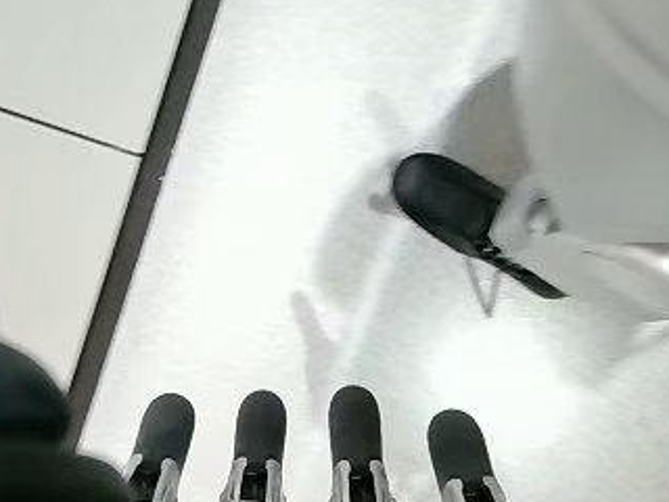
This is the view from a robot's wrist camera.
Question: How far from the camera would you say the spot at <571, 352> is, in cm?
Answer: 60.3 cm.

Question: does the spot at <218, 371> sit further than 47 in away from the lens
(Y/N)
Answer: N.

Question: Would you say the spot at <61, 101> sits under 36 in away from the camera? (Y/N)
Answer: Y.

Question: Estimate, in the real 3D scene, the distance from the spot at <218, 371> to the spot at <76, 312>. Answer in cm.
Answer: 14.8 cm.

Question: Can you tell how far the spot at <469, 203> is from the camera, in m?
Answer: 0.559 m.

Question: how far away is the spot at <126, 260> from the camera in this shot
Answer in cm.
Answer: 61.9 cm.

